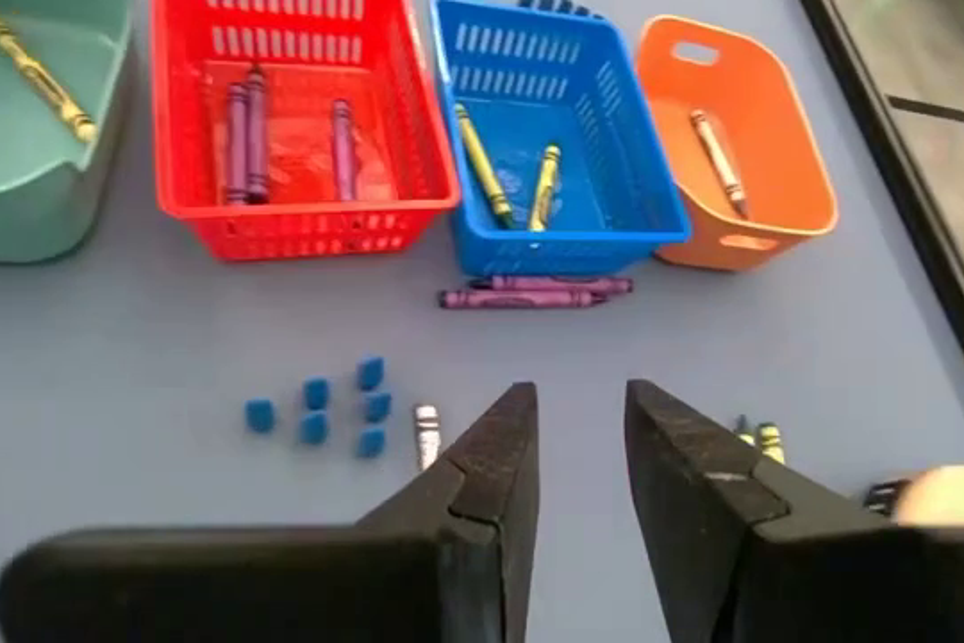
Query: The green tray at (9, 115): still ahead of the fingertips after they advance 40 cm in the direction they face? True or false?
Result: false
Query: my fingertips and the yellow crayon at (548, 172): how far apart? Tell me briefly.
Result: Around 24.9 cm to the yellow crayon at (548, 172).
Query: Before approaching the green tray at (9, 115), how far must I move horizontally and vertically to be lined up? Tell me briefly.
Result: Roughly 24.1 cm left and 5.2 cm up.
